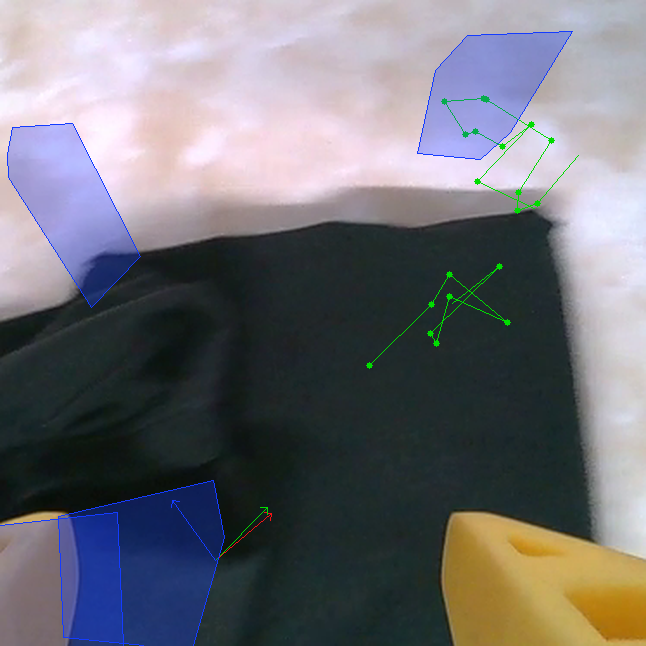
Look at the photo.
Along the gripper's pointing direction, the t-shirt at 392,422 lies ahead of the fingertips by 0.15 m.
